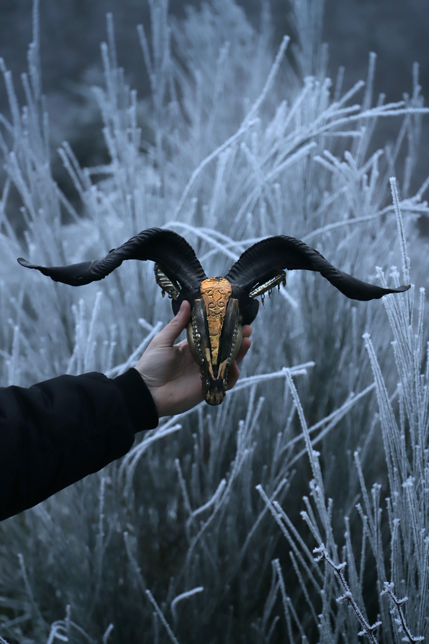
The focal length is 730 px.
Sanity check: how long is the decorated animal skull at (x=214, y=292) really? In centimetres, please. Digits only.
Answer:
46.7
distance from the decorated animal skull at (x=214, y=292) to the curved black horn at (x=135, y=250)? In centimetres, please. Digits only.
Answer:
10.5
